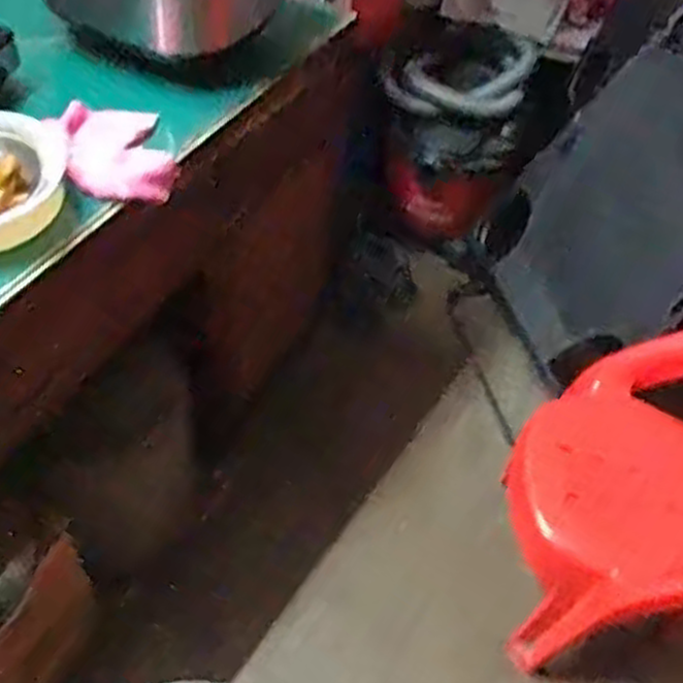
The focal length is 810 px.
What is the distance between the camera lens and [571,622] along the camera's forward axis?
53.86 inches

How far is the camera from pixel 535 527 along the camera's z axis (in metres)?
1.38

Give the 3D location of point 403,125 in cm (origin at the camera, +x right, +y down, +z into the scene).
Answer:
(14.8, -53.2, 214.0)

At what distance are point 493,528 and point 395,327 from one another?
27.01 inches

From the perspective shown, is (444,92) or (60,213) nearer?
(60,213)

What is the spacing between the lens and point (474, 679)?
4.830 ft

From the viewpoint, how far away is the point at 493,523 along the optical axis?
1.68m

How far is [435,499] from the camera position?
1.70 meters

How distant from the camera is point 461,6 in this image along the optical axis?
2.13m

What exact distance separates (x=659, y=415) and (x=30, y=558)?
1.13m

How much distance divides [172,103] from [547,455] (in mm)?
867

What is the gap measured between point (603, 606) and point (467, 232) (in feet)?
3.52

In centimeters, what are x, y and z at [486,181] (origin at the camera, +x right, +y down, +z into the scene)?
(35.1, -38.6, 211.7)

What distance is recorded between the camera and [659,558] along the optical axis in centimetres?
131.8

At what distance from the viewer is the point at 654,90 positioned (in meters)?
1.78

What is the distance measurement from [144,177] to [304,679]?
94.2 centimetres

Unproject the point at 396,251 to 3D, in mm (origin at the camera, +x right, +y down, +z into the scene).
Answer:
(137, -225, 2185)

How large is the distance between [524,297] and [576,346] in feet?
0.61

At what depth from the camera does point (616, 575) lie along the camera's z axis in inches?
51.22
